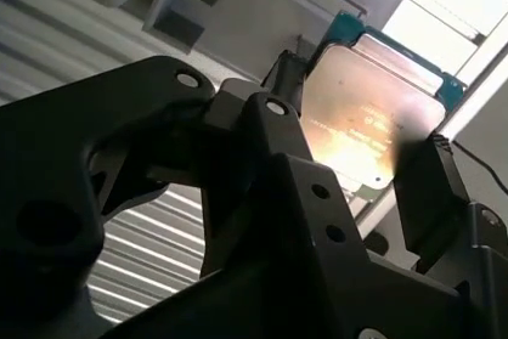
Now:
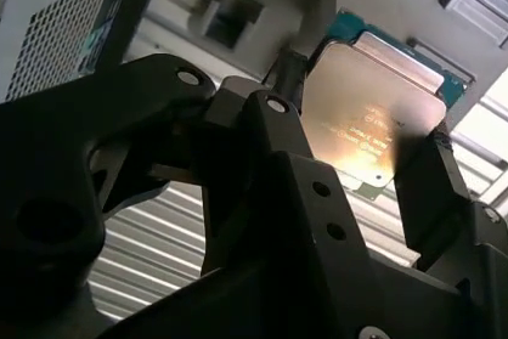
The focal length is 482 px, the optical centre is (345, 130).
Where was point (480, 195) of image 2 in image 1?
hidden
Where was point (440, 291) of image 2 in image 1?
on the gripper
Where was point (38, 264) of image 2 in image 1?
on the gripper
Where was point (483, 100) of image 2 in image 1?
hidden
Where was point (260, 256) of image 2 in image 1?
on the gripper
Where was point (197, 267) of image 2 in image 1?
hidden
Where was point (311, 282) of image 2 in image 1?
on the gripper
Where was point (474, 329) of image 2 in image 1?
on the gripper
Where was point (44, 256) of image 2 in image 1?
on the gripper
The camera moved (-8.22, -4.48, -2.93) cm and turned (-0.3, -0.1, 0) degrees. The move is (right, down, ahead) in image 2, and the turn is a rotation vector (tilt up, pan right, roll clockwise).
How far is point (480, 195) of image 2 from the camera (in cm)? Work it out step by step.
Match in image 1: hidden, so can't triangulate
Estimated depth ~ 44.1 cm
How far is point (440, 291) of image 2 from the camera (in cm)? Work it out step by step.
Match in image 1: it moves with the camera, so can't triangulate
Estimated depth ~ 8.8 cm
